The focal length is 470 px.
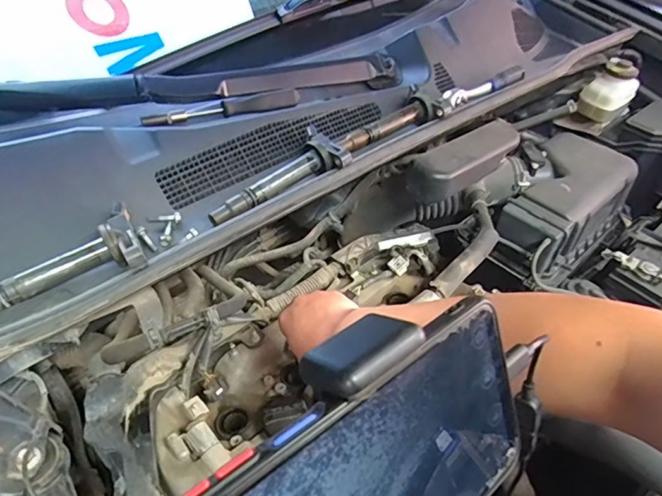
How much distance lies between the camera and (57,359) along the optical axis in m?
0.60

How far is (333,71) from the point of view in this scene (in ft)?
2.14

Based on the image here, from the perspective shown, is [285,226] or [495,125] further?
[285,226]

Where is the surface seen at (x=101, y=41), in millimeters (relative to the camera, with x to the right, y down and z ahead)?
(-619, -556, 1261)

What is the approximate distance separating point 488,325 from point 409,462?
0.182ft

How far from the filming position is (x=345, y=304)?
501 millimetres

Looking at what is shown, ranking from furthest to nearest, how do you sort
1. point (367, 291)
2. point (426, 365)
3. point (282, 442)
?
point (367, 291)
point (426, 365)
point (282, 442)

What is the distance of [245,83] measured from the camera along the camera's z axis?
0.58m

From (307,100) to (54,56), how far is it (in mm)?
991

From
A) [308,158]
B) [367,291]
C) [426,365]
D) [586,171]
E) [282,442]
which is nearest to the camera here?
[282,442]

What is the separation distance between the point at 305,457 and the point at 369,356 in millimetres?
31

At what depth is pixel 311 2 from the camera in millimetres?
679

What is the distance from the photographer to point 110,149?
48.3 cm

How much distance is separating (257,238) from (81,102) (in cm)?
52.1

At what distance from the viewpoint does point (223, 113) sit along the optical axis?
57.1 cm

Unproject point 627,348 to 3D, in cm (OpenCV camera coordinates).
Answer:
(18.0, 6.1, 28.4)

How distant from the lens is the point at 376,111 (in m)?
0.64

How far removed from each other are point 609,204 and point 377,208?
44.4 centimetres

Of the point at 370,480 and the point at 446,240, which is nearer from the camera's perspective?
the point at 370,480

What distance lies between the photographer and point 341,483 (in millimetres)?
131

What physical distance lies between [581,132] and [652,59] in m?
0.23

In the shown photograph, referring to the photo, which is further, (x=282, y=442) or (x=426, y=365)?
(x=426, y=365)

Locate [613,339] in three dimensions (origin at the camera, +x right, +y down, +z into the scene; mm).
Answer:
(175, 57, 290)
